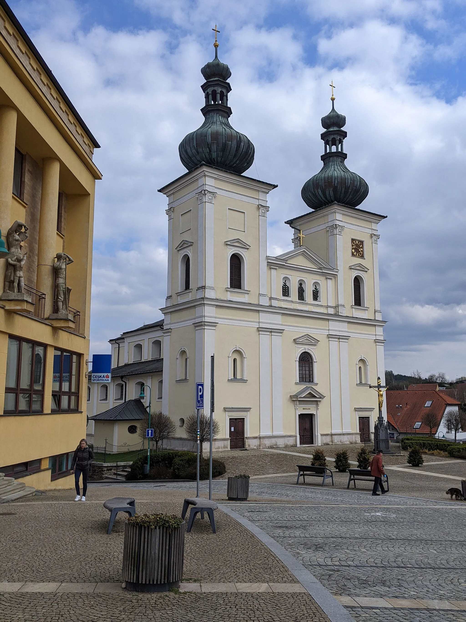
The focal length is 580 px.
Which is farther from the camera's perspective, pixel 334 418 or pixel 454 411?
pixel 454 411

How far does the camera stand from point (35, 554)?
24.3 ft

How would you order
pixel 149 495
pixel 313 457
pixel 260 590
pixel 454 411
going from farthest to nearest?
pixel 454 411
pixel 313 457
pixel 149 495
pixel 260 590

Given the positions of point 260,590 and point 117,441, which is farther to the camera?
point 117,441

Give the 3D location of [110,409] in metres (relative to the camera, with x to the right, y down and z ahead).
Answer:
(-9.48, 7.60, 44.62)

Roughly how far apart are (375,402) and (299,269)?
1182 cm

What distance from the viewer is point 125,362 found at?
5769 centimetres

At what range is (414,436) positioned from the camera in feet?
152

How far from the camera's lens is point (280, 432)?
3684 centimetres

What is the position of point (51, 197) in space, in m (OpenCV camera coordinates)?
(-5.35, -3.34, 17.02)

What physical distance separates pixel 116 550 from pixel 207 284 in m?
27.8

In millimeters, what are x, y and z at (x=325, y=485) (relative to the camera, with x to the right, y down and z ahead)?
(3246, 6164, 20297)

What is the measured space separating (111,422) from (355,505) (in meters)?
29.1

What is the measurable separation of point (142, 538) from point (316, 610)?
1.96 m

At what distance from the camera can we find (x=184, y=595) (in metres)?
6.10

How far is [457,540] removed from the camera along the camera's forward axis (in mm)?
10102

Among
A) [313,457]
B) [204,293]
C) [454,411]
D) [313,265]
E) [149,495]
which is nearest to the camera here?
[149,495]

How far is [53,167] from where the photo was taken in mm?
17172

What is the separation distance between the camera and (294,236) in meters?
46.5

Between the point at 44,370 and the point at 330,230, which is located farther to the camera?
the point at 330,230

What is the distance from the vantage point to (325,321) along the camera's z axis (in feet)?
135

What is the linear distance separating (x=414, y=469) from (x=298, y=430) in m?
11.6

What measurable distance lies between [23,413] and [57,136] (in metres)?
8.18
